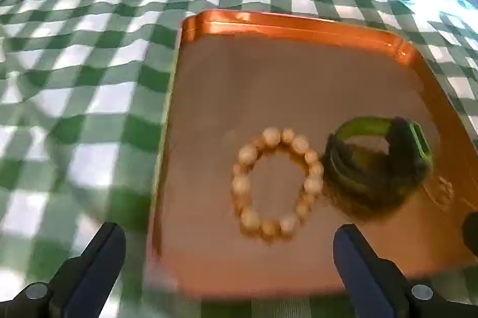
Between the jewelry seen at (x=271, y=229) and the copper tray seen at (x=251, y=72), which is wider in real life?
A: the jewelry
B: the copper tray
B
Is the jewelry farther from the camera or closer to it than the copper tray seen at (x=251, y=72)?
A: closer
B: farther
A
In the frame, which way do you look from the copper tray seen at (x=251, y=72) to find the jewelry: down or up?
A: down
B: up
A
